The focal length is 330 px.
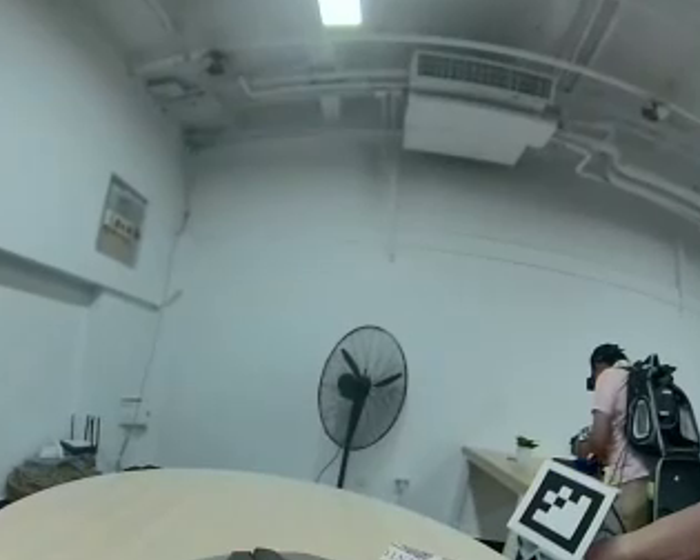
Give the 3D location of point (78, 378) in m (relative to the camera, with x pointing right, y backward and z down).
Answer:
(-1.729, -1.634, 0.553)

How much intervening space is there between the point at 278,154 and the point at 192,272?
1245mm

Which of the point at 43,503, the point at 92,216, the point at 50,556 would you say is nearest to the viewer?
the point at 50,556

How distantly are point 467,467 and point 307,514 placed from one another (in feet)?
6.611

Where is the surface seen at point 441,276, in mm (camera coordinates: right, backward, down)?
(665, -2615, -36)

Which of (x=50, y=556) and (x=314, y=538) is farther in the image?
(x=314, y=538)

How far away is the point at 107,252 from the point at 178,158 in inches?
49.14

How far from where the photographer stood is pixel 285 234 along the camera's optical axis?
8.909ft

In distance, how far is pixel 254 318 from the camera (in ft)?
8.280

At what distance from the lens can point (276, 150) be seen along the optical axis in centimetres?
292.7

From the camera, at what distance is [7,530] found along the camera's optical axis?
218mm

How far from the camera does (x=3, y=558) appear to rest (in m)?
0.166

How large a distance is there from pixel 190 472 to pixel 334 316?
6.121 ft

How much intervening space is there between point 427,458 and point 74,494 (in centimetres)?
231.7

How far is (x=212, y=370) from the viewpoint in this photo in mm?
2398

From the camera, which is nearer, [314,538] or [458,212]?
[314,538]

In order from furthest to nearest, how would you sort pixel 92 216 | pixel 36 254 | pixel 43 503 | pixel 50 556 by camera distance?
pixel 92 216 > pixel 36 254 > pixel 43 503 > pixel 50 556

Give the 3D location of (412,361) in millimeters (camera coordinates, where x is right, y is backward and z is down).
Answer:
(458, -2441, 560)

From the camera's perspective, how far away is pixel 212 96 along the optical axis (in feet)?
8.075

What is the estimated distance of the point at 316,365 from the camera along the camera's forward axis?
2422 millimetres

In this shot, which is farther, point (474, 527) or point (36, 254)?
point (474, 527)

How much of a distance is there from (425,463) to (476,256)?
1548 millimetres

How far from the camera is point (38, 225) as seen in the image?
1315 mm
